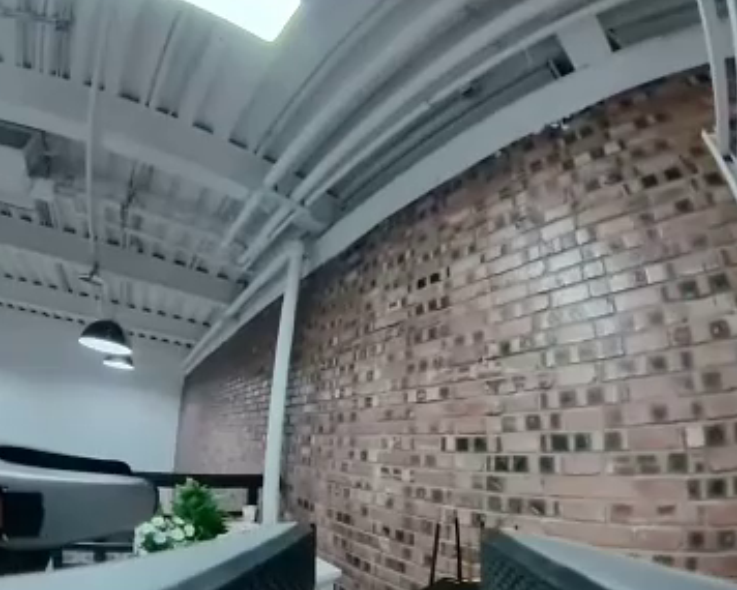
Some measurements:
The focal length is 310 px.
If I drew a straight line from point (636, 141) to point (475, 181), how long would it be? Use m. No need to be exact.
0.6m
Checking: how far is point (342, 164) from point (419, 106)? Use m. No need to be exact.
0.5m
distance from point (224, 390) to point (319, 253)? Use m. No need to be exact.
2.0m
what depth is point (419, 106) at
Use m. No need to be exact.
1.3m
Pick the nearer of point (342, 164) and point (274, 282).
point (342, 164)
Is point (319, 253) farther from the camera than point (224, 390), or is it the other way around?
point (224, 390)
What is the depth value of point (475, 181)? Use m. No need to be exact.
1.3m
